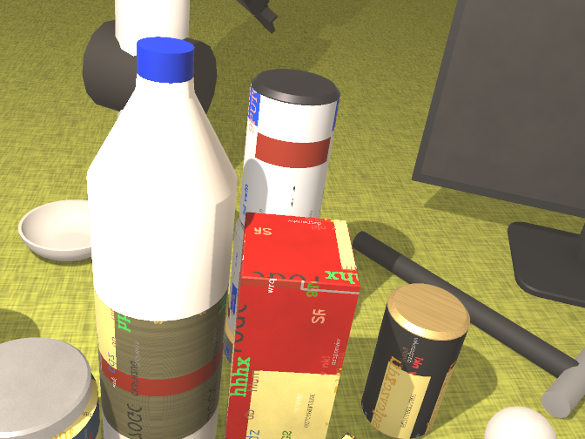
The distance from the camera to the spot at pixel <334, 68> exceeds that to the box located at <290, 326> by 1.028 metres.
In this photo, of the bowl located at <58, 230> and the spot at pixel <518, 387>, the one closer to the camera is the spot at pixel <518, 387>.
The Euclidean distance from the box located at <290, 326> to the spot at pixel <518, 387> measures 0.324 metres.
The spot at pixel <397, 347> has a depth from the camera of 0.451 metres.
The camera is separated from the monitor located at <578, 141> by 0.673 metres.
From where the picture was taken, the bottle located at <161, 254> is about 0.335 metres away.
